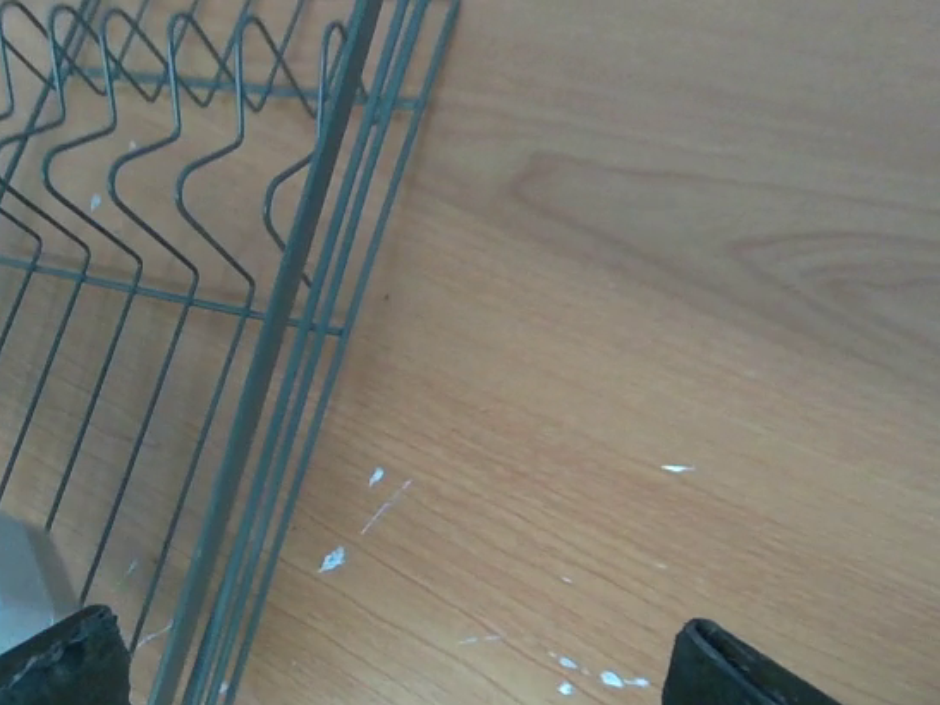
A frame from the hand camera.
In the wrist camera image, the vertical offset of the dish rack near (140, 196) from the gripper's pointing line is 1.2 centimetres up.
To line the gripper up with the dish rack, it needs to move 13.0 centimetres left.
The gripper's remaining advance to be level with the dish rack is 27.4 centimetres.
